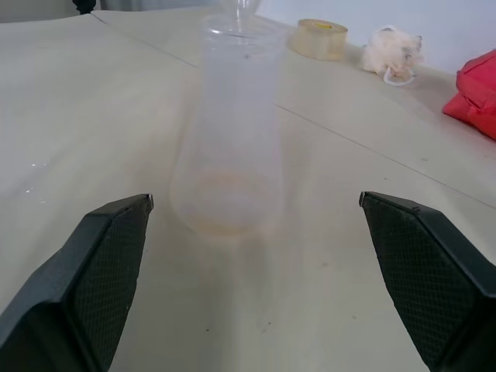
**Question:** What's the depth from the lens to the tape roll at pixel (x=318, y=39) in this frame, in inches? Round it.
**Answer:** ~22 in

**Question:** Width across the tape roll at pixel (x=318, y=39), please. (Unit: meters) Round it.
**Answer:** ~0.10 m

